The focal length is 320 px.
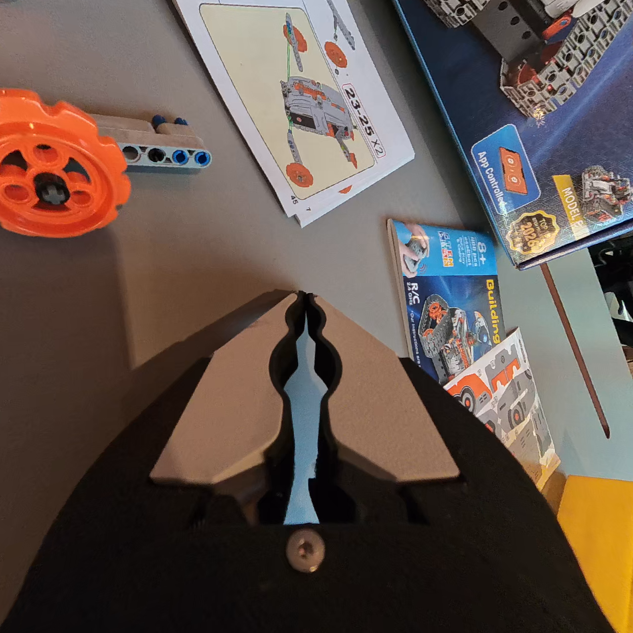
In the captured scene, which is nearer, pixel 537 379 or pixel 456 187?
pixel 456 187

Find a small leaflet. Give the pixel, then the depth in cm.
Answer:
(450,294), 22.6 cm

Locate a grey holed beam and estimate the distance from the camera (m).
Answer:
(163,155), 0.115 m

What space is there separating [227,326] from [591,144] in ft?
0.790

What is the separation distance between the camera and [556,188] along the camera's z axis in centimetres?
21.8

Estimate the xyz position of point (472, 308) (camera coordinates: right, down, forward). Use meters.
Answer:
(0.115, -0.006, 0.242)

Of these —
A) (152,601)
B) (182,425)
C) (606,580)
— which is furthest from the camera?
(606,580)

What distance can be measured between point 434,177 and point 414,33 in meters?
0.087

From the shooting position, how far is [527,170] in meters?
0.219

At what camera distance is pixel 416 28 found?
0.207 m

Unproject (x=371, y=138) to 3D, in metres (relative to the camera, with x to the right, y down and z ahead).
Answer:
(0.033, -0.109, 0.203)

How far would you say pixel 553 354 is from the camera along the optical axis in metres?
0.330

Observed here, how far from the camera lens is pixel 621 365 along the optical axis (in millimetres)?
474

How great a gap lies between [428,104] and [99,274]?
0.858ft

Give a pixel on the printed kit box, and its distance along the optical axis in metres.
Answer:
(550, 86), 0.197 metres

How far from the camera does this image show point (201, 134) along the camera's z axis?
13.7cm

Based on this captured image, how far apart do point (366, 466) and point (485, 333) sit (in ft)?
0.719

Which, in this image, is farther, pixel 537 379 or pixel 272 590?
pixel 537 379

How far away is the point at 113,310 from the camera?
0.355ft

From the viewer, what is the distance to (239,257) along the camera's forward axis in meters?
0.139

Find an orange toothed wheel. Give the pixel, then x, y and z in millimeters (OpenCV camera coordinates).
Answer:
(30, 161), at (-72, -39, 81)
